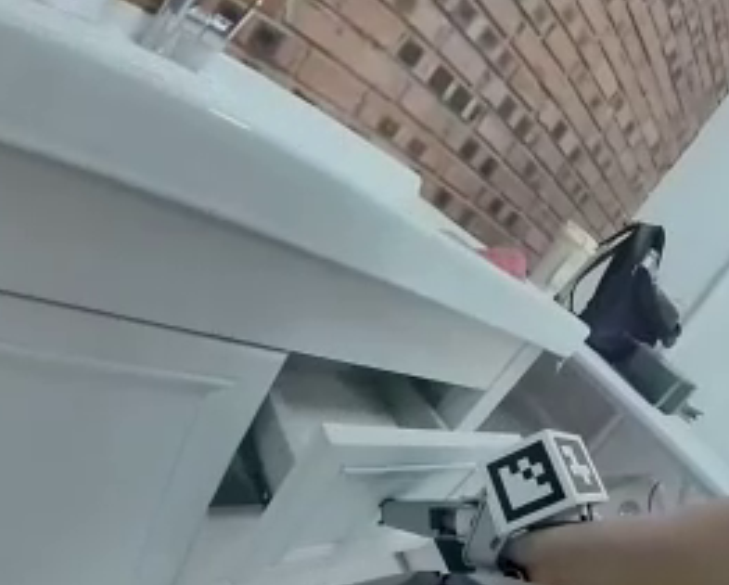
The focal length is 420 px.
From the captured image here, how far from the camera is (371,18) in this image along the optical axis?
74.3 centimetres

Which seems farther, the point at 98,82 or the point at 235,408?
the point at 235,408

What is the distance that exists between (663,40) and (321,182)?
4.526ft

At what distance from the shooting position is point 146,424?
1.072 ft

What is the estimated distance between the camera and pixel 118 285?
0.259 meters

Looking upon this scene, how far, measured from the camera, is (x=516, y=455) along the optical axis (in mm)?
297

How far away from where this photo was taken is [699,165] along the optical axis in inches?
50.84

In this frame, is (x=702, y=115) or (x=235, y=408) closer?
(x=235, y=408)

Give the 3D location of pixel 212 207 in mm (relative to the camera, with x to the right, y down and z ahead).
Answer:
(-83, -47, 232)

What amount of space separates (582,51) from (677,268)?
32.63 inches

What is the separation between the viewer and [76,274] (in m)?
0.242

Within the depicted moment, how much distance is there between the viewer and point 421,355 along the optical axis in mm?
441

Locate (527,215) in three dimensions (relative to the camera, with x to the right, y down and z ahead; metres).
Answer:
(0.479, -0.241, 1.199)

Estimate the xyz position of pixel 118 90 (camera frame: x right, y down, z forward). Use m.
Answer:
(-0.114, -0.094, 0.180)

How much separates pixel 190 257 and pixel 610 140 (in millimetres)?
1327

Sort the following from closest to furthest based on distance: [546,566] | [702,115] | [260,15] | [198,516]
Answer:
[546,566]
[198,516]
[260,15]
[702,115]

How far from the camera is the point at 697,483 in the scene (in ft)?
1.726

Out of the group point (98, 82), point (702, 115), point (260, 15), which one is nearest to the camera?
point (98, 82)

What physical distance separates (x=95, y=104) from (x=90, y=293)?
12.3 centimetres

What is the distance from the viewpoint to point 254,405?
375 mm

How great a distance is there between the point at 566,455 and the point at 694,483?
0.508 m

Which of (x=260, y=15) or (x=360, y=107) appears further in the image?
(x=360, y=107)

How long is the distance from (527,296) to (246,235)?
11.16 inches
